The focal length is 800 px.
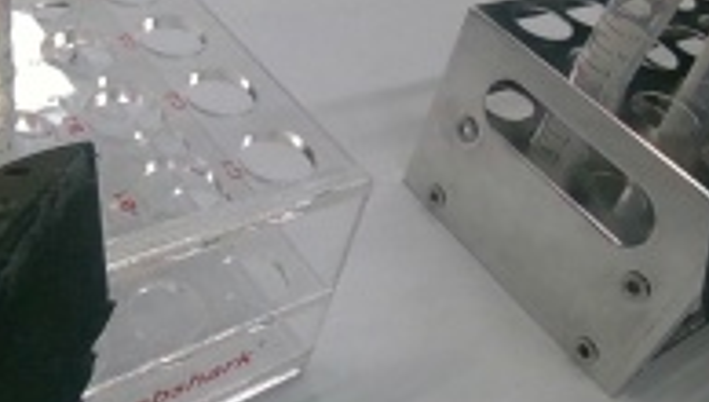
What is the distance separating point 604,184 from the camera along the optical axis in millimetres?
229

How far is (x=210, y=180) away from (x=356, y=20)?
8.59 inches

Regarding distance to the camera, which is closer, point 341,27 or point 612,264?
point 612,264

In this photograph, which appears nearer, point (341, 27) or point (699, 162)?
point (699, 162)

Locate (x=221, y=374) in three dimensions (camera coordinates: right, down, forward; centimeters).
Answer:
(-3.2, 4.2, 19.1)

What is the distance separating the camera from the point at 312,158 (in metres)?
0.174

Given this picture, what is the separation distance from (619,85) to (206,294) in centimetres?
12.9

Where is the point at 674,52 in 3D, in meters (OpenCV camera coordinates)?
(0.099, -0.046, 0.248)

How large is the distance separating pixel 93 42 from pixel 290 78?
5.37 inches

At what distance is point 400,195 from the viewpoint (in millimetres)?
282

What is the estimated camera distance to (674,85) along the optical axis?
23.2 centimetres

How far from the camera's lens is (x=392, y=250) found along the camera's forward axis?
0.261 metres

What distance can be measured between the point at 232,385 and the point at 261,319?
0.024m

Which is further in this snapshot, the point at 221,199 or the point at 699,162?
the point at 699,162

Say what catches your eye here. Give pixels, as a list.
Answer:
- clear rack (155,235)

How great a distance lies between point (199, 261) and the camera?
166mm

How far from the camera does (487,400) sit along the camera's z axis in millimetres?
227

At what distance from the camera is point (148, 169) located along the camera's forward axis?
0.161 metres
